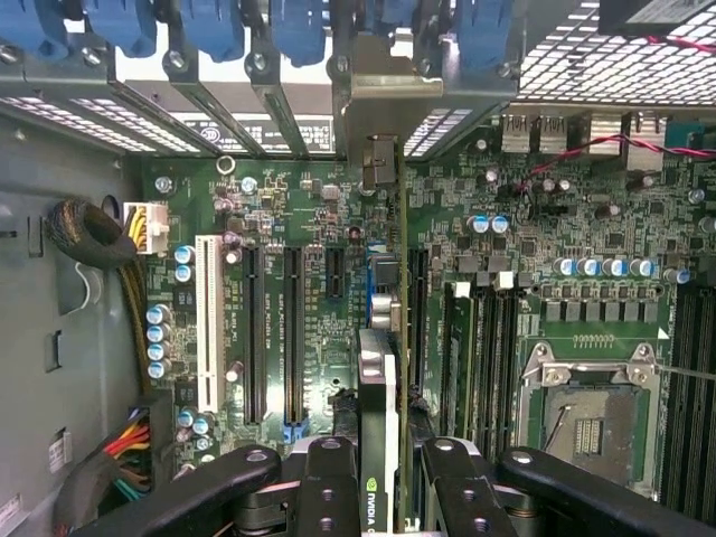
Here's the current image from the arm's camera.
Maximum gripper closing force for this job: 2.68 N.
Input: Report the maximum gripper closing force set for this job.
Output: The maximum gripper closing force is 2.68 N.
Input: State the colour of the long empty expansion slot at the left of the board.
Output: White
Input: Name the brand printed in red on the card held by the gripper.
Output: The printed brand is NVIDIA, not in red; it's black with a green logo.
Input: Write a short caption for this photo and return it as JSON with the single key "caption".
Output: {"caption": "A robot gripper holds a graphics card over an open computer case"}
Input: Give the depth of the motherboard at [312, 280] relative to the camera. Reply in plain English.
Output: Somewhere near 22 cm.
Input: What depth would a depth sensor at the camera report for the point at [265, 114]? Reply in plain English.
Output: The depth is 14 cm.
